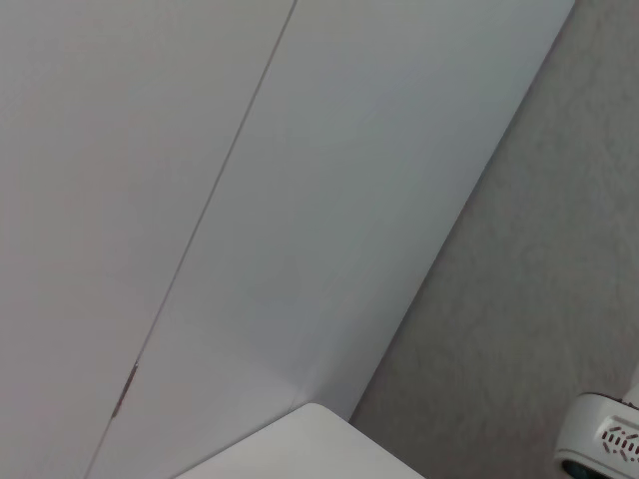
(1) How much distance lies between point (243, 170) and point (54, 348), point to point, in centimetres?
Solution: Approx. 16.4 centimetres.
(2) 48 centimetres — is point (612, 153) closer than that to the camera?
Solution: No.
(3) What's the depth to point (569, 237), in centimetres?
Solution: Approx. 100.5 centimetres.
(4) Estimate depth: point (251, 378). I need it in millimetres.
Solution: Approx. 623 millimetres.
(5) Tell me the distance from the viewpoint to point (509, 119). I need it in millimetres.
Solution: Approx. 1033 millimetres.
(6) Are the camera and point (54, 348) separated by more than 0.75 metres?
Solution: No.
